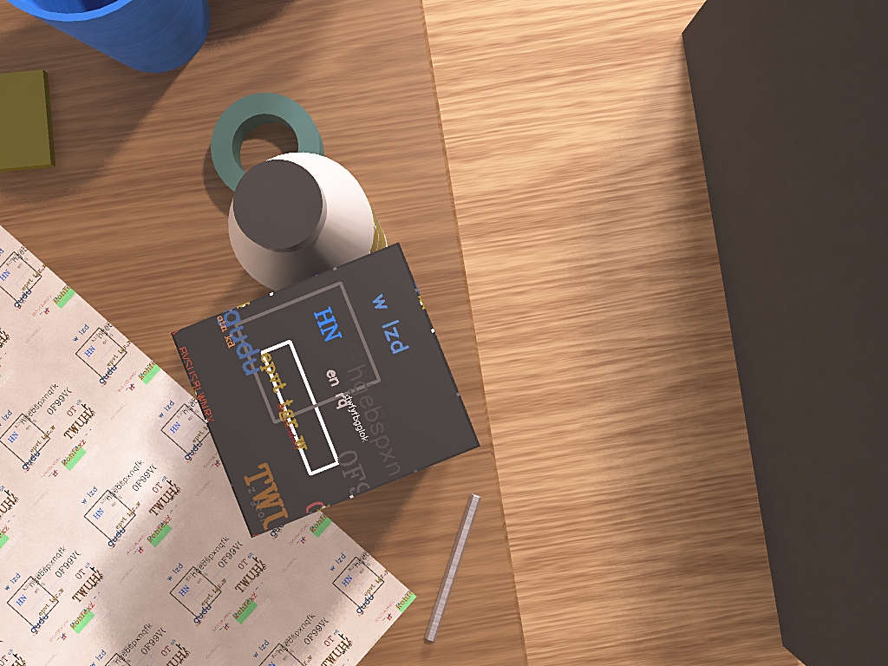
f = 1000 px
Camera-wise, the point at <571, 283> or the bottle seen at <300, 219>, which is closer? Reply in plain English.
The bottle seen at <300, 219>, it seems.
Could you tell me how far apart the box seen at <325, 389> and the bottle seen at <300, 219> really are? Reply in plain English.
Best guess: 64 mm.
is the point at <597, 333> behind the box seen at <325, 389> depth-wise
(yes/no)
yes
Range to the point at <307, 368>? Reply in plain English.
That's 303 mm.
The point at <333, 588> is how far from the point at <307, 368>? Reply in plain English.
About 226 mm.
